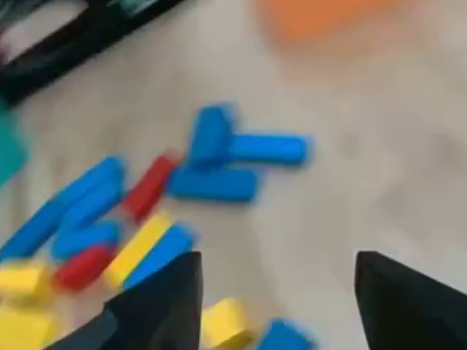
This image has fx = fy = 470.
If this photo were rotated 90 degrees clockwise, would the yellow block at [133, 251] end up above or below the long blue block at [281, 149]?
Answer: Above
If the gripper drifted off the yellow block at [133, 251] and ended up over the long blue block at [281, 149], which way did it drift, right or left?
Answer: Right
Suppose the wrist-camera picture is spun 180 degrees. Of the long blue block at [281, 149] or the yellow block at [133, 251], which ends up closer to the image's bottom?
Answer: The long blue block
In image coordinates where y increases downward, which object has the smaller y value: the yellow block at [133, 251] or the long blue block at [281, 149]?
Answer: The long blue block
